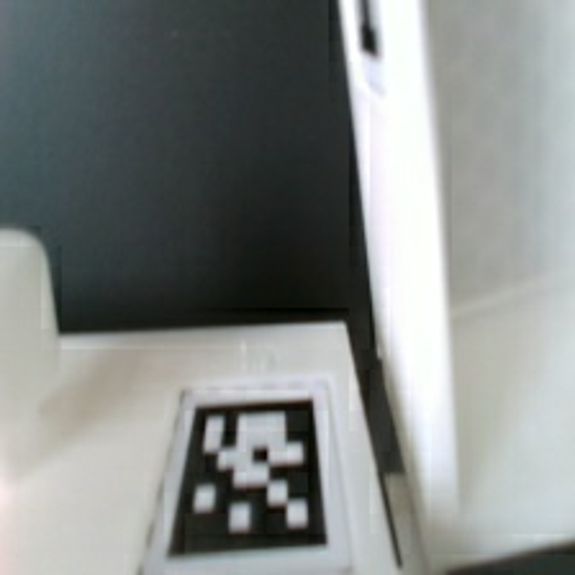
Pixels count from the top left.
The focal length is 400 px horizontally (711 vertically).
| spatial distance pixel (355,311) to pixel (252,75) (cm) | 4.0 |
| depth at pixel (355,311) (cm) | 10.1 |
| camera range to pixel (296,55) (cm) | 8.9 |
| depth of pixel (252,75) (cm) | 9.0 |
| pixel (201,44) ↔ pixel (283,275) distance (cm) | 3.5 |
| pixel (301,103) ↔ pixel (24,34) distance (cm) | 6.1 |
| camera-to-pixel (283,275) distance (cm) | 9.9 |
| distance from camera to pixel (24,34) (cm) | 8.8 |
